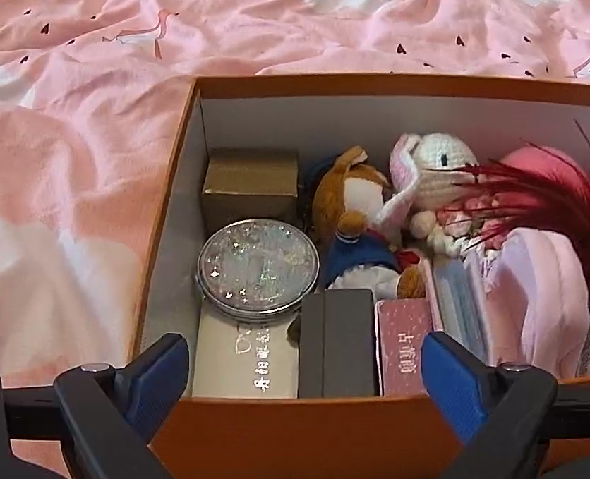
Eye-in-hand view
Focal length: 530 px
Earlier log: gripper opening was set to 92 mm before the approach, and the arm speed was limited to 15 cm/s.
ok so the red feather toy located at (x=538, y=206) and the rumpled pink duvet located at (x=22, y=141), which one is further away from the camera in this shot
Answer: rumpled pink duvet
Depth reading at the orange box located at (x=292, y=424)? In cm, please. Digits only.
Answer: 17.7
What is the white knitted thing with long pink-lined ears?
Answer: A crochet bunny
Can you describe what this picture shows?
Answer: An open orange box holding plush toys, small boxes, a round shiny case and other little items sits on pink patterned bedding, with a gripper's two fingers in front of it.
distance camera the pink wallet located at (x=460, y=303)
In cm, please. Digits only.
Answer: 21.1
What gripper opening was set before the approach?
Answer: 92 mm
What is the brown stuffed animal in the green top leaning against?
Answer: The brown stuffed animal's top is blue, not green, and it is resting among the other items in the box.
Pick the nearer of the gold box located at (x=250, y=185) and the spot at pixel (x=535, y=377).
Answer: spot at pixel (x=535, y=377)
